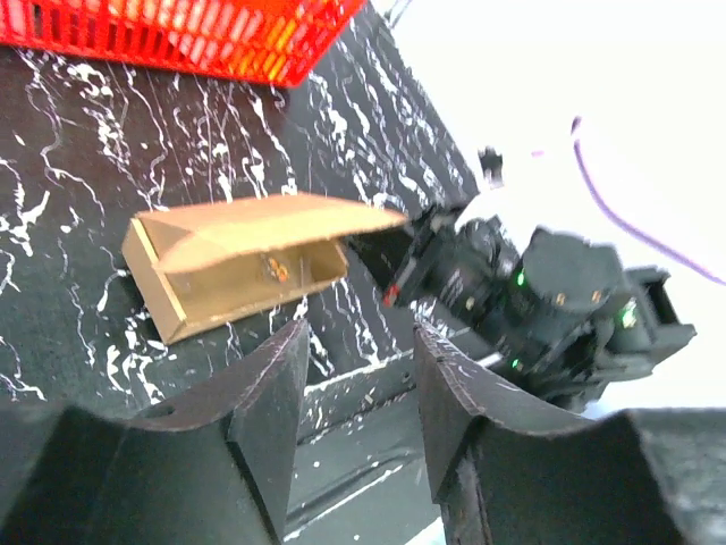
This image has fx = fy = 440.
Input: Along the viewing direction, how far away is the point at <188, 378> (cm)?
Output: about 36.9 cm
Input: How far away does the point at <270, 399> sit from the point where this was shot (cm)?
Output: about 9.6 cm
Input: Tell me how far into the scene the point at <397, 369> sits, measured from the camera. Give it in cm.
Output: about 50.9 cm
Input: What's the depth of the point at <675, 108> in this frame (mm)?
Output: about 603 mm
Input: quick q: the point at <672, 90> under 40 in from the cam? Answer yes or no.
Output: yes
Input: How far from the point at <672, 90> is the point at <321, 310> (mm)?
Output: about 567 mm
